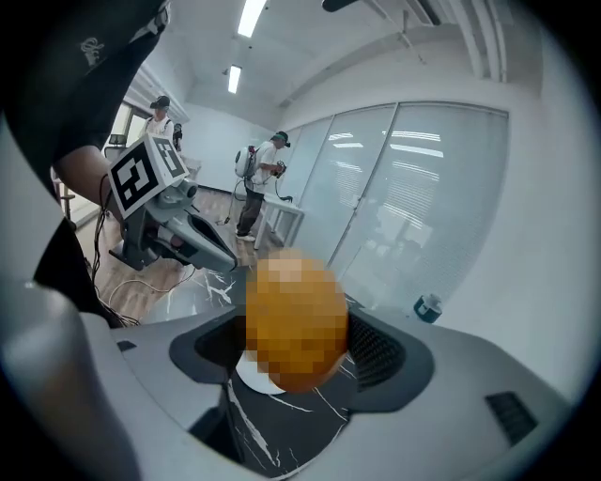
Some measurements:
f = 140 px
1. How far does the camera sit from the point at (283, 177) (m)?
3.16 m
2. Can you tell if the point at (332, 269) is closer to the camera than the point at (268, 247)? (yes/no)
yes
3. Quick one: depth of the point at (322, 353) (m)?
0.06 m
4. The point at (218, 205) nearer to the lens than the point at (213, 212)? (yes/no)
no
